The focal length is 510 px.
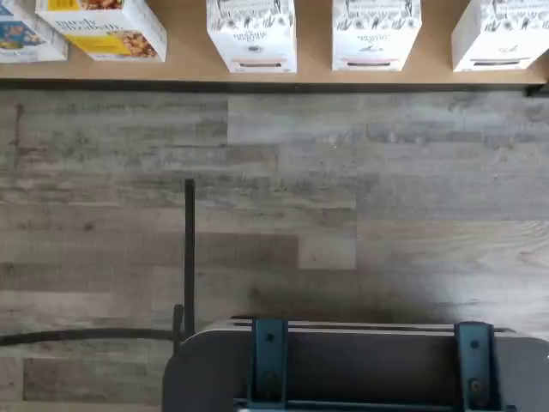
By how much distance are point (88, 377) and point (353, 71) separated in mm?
739

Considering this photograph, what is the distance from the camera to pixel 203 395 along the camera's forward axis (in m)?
0.630

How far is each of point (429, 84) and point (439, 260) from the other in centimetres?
31.1

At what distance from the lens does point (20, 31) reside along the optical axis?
828 millimetres

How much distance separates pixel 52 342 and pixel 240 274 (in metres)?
0.382

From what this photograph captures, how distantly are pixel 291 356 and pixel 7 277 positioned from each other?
0.664m

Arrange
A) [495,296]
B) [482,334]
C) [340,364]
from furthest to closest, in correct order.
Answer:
[495,296] → [340,364] → [482,334]

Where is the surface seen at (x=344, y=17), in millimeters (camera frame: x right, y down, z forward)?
(87, -275, 724)

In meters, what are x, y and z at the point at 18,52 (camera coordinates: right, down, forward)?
(-0.461, -0.284, 0.910)

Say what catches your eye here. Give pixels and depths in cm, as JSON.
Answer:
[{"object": "grey plank floor", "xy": [274, 214], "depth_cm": 96.7}]

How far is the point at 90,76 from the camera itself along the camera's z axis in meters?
0.943

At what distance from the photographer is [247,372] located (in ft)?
2.054

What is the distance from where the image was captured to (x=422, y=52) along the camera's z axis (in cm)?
89.6

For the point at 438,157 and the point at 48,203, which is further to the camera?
the point at 48,203

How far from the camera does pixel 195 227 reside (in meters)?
0.979

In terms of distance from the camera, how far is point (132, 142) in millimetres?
1002

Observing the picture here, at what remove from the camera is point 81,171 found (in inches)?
39.68

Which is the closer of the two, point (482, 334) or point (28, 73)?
point (482, 334)
